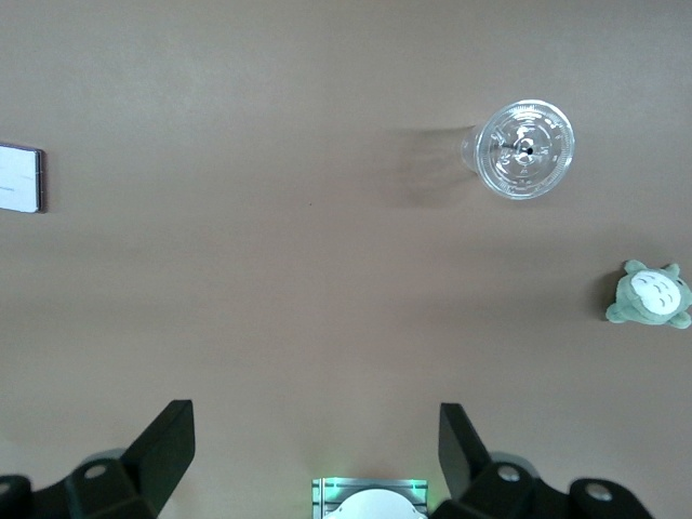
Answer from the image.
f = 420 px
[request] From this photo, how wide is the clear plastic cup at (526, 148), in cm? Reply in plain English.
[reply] The estimated width of the clear plastic cup at (526, 148) is 10.1 cm.
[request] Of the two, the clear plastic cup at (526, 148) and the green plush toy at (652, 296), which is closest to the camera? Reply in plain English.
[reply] When the clear plastic cup at (526, 148) and the green plush toy at (652, 296) are compared by distance to the camera, the closer is the clear plastic cup.
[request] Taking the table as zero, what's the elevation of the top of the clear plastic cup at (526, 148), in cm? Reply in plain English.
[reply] Measured up from the table, the highest point of the clear plastic cup at (526, 148) is at 16.2 cm.
